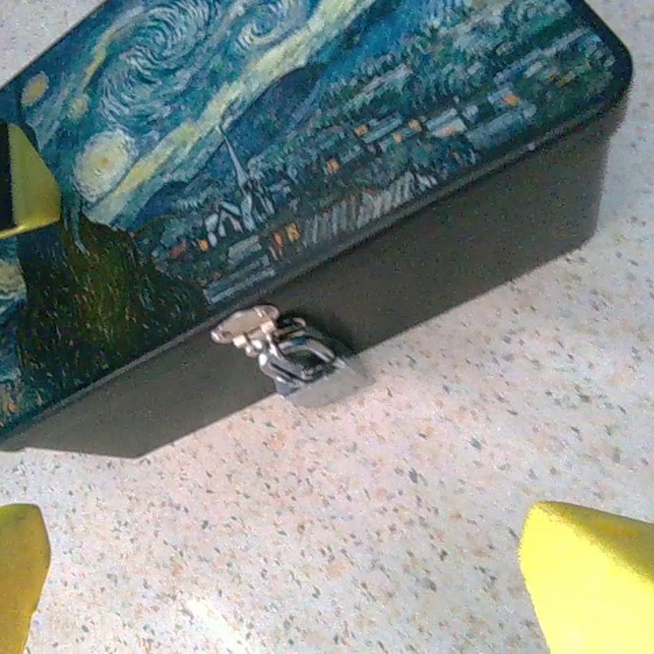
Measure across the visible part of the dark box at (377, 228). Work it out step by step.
True size ≈ 20.5 cm
Opposite edges: (51, 228), (594, 228)
Size in pixels = 594 - 51 = 543 px
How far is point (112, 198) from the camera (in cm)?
20.0
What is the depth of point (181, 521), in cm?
24.7
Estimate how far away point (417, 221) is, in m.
0.150
